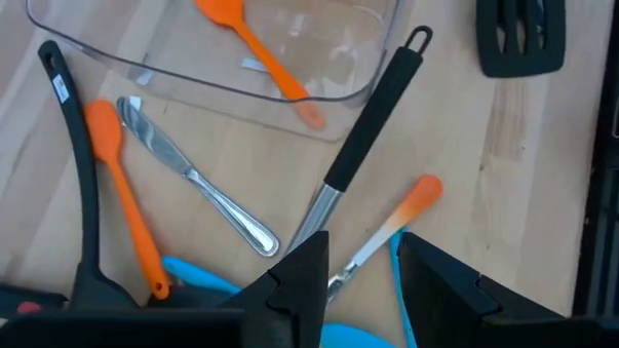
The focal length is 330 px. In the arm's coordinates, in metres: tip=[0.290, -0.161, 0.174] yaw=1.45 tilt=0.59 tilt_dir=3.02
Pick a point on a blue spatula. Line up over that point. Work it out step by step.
Blue spatula: pixel (205, 277)
Going straight down, the gripper lands at: (344, 261)
Gap right in the image ≈ -0.112 m
Gap up in the image ≈ -0.014 m
Image right, in the arm's axes = (cos(yaw), sin(yaw)) = (cos(1.45), sin(1.45)) = (0.121, 0.993)
Image up, in the arm's axes = (-sin(yaw), cos(yaw)) = (-0.993, 0.121)
Move = gap right * image right + gap up * image up = -0.112 * (0.121, 0.993) + (-0.014) * (-0.993, 0.121) = (0.000, -0.113) m
Goal = tip + move = (0.290, -0.161) + (0.000, -0.113) = (0.290, -0.274) m
Length of the move = sqrt(0.000^2 + (-0.113)^2) = 0.113 m
Lined up to begin with (within 0.02 m)? 0.113 >= 0.02, so no
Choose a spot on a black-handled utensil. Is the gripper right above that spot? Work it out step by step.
Black-handled utensil: pixel (371, 133)
Going straight down, the gripper lands at: (344, 261)
Gap right in the image ≈ 0.017 m
Gap up in the image ≈ 0.085 m
Image right, in the arm's axes = (cos(yaw), sin(yaw)) = (cos(1.45), sin(1.45)) = (0.121, 0.993)
Image up, in the arm's axes = (-sin(yaw), cos(yaw)) = (-0.993, 0.121)
Move = gap right * image right + gap up * image up = 0.017 * (0.121, 0.993) + 0.085 * (-0.993, 0.121) = (-0.082, 0.027) m
Goal = tip + move = (0.290, -0.161) + (-0.082, 0.027) = (0.208, -0.134) m
Length of the move = sqrt((-0.082)^2 + 0.027^2) = 0.086 m
Lined up (within 0.02 m)? 0.086 >= 0.02, so no
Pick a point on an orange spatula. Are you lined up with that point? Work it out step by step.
Orange spatula: pixel (124, 195)
Going straight down, the gripper lands at: (344, 261)
Gap right in the image ≈ -0.196 m
Gap up in the image ≈ 0.057 m
Image right, in the arm's axes = (cos(yaw), sin(yaw)) = (cos(1.45), sin(1.45)) = (0.121, 0.993)
Image up, in the arm's axes = (-sin(yaw), cos(yaw)) = (-0.993, 0.121)
Move = gap right * image right + gap up * image up = -0.196 * (0.121, 0.993) + 0.057 * (-0.993, 0.121) = (-0.080, -0.188) m
Goal = tip + move = (0.290, -0.161) + (-0.080, -0.188) = (0.210, -0.349) m
Length of the move = sqrt((-0.080)^2 + (-0.188)^2) = 0.204 m
Lined up (within 0.02 m)? 0.204 >= 0.02, so no
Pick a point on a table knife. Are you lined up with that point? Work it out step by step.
Table knife: pixel (232, 214)
Going straight down, the gripper lands at: (344, 261)
Gap right in the image ≈ -0.100 m
Gap up in the image ≈ 0.040 m
Image right, in the arm's axes = (cos(yaw), sin(yaw)) = (cos(1.45), sin(1.45)) = (0.121, 0.993)
Image up, in the arm's axes = (-sin(yaw), cos(yaw)) = (-0.993, 0.121)
Move = gap right * image right + gap up * image up = -0.100 * (0.121, 0.993) + 0.040 * (-0.993, 0.121) = (-0.052, -0.094) m
Goal = tip + move = (0.290, -0.161) + (-0.052, -0.094) = (0.238, -0.255) m
Length of the move = sqrt((-0.052)^2 + (-0.094)^2) = 0.107 m
Lined up (within 0.02 m)? 0.107 >= 0.02, so no
